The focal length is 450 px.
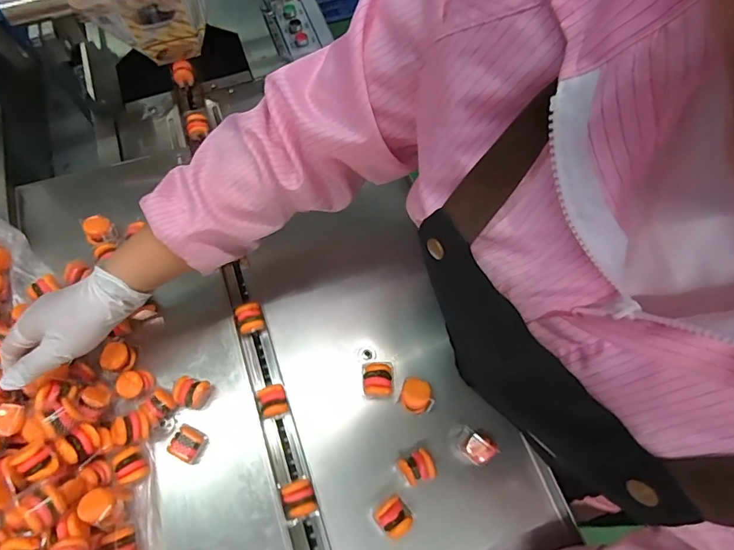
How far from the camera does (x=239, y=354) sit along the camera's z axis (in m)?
0.53

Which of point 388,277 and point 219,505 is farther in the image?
point 388,277

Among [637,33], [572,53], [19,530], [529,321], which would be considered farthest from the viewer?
[19,530]

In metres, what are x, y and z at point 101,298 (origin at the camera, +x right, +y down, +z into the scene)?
(-0.231, 0.021, 0.378)

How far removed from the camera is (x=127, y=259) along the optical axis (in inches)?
15.20

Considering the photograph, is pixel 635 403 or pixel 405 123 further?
pixel 405 123

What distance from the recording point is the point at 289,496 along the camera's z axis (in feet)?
1.48

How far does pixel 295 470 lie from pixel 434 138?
391 millimetres

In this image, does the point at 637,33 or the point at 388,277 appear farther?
the point at 388,277

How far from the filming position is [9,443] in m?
0.41

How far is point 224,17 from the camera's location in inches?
37.45

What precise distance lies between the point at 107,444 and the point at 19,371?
10.7 cm

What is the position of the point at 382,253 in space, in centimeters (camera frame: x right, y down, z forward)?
(2.0, -3.0, 64.3)

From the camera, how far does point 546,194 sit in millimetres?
257

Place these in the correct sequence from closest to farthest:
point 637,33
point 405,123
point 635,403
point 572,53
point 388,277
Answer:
point 637,33 < point 572,53 < point 635,403 < point 405,123 < point 388,277

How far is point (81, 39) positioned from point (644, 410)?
2.536 ft

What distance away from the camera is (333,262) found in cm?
63.1

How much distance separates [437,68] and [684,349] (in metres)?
0.18

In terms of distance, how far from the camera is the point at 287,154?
14.47 inches

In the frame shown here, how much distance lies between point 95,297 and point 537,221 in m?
0.35

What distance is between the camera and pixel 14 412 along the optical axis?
0.39m

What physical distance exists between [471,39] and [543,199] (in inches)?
3.69

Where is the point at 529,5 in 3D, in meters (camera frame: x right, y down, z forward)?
(0.076, -0.127, 0.218)
